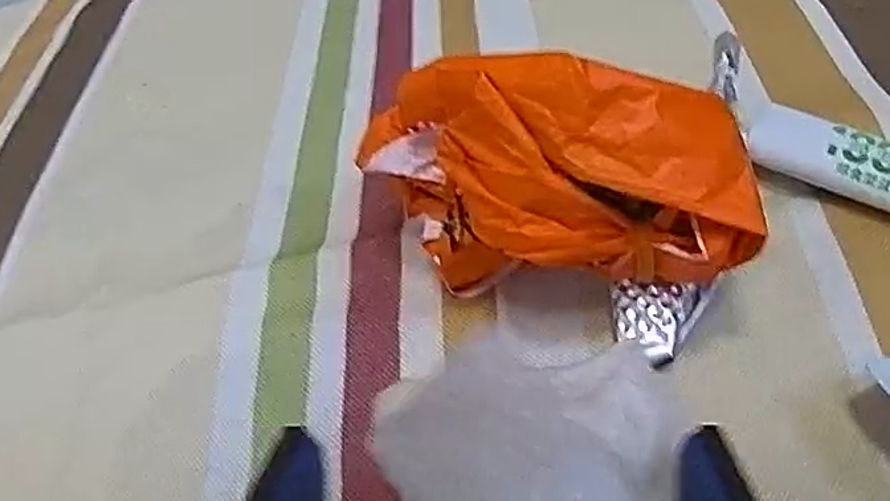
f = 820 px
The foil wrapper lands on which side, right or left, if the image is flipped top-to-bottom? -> Right
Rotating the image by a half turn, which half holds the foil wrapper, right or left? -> Left
